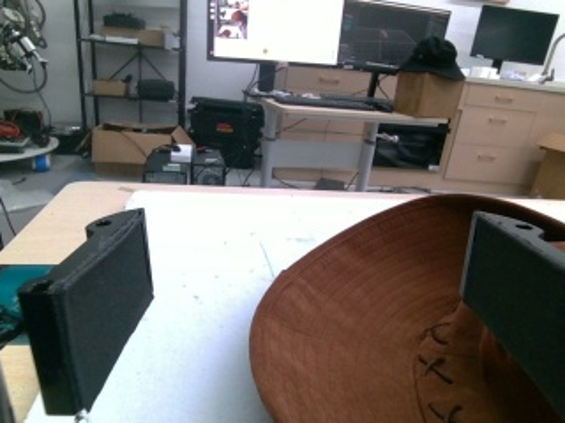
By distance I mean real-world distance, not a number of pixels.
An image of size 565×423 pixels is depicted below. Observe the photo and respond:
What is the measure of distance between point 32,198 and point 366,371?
2.303 metres

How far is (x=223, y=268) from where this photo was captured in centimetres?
30.9

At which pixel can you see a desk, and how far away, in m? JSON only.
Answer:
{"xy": [352, 113], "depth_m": 1.573}

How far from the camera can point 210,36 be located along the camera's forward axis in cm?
163.0

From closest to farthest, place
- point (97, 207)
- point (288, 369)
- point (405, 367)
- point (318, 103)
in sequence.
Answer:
1. point (288, 369)
2. point (405, 367)
3. point (97, 207)
4. point (318, 103)

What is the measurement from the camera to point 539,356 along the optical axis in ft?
0.244

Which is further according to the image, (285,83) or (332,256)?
(285,83)

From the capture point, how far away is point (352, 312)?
0.247 metres

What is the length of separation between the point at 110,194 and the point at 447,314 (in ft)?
1.292

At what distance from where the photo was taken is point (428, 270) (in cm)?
29.1

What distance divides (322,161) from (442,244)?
1803 millimetres

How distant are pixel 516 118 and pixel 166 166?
2.681 m

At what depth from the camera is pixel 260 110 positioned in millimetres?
2846

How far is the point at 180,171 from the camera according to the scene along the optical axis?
60.32 inches

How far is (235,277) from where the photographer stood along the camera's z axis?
298 mm

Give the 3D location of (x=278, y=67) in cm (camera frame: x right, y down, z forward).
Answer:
(-2.2, -67.0, 178.2)

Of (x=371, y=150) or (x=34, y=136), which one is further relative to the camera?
(x=34, y=136)

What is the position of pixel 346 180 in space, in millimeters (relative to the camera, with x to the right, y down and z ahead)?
(499, -241, 3013)
